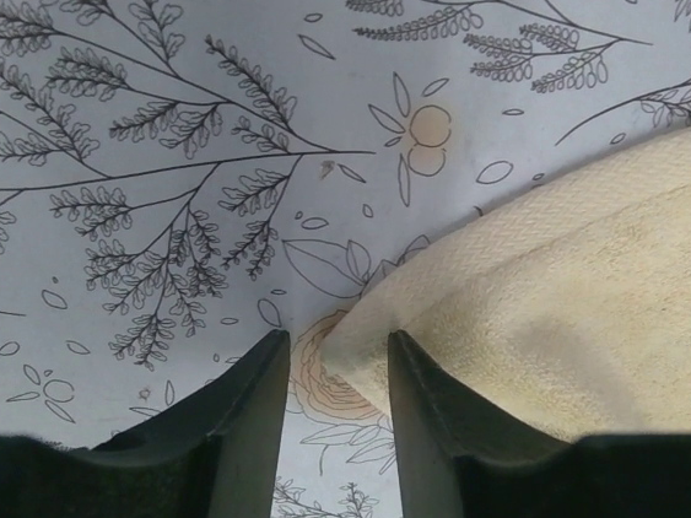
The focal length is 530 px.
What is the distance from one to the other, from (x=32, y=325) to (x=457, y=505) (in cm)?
12.5

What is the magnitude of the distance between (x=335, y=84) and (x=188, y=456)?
0.091 meters

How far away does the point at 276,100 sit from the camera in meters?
0.125

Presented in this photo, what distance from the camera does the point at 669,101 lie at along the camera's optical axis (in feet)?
0.445

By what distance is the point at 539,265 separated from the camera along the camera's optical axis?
0.146 metres

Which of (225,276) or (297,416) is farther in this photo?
(297,416)

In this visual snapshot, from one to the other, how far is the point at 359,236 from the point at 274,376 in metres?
0.043

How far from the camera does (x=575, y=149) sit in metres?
0.138

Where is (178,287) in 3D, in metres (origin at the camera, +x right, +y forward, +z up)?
(-0.044, 0.141, -0.008)

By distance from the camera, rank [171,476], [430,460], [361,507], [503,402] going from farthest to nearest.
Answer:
[361,507], [503,402], [430,460], [171,476]

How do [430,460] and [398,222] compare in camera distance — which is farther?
[398,222]

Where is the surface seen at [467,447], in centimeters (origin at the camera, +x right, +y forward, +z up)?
(1.6, 7.0, -2.5)

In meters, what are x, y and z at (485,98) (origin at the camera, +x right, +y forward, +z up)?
(0.034, 0.130, 0.039)

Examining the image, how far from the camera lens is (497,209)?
0.464ft

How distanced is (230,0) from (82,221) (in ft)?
0.208

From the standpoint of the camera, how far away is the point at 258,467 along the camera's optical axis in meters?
0.100

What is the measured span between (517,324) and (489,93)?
0.064m

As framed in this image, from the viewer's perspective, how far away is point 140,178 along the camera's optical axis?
0.128 m

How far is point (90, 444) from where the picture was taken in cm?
15.7

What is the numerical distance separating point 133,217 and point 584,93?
0.117 meters

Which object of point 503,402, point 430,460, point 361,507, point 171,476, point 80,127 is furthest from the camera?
point 361,507

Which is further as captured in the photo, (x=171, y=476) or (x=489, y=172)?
(x=489, y=172)

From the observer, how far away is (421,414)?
0.089m
